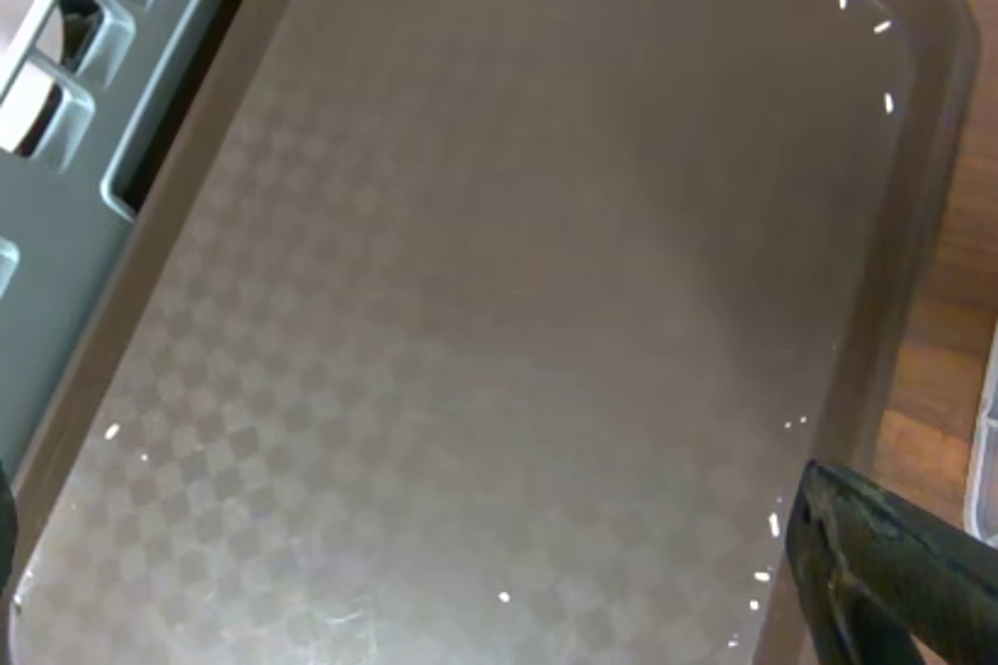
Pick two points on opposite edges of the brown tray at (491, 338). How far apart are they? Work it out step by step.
Actual size ≈ 30.9 cm
Opposite edges: (122, 269), (891, 362)
Size in the image = √((891 − 122)² + (362 − 269)²) = 775 px
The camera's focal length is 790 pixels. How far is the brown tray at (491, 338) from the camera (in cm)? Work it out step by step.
Distance from the camera = focal length × actual size / size in the image = 790 × 30.9 / 775 = 31.5 cm
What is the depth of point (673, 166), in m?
0.306
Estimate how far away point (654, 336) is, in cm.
28.8
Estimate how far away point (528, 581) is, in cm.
27.6
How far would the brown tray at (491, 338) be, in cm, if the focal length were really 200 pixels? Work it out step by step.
Distance from the camera = focal length × actual size / size in the image = 200 × 30.9 / 775 = 8.0 cm
